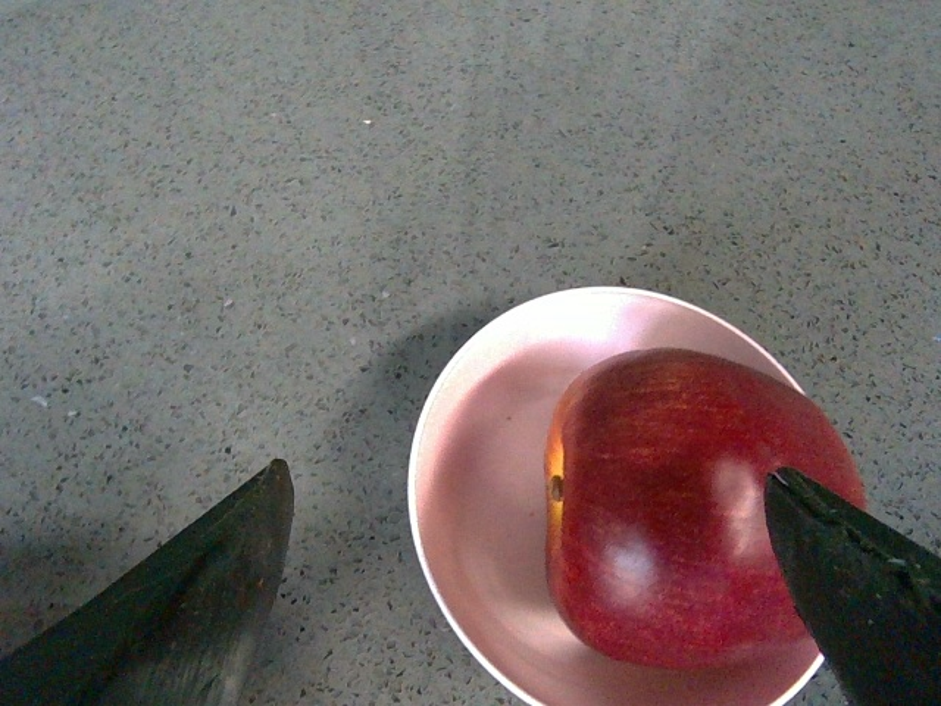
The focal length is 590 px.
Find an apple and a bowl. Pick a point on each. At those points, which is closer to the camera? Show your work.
Apple: pixel (668, 437), depth ≈ 12.8 cm
Bowl: pixel (475, 464), depth ≈ 19.6 cm
Comparison: 12.8 < 19.6
Closer: apple
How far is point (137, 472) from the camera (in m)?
0.195
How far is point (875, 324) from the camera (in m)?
0.230
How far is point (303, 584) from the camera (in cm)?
18.2
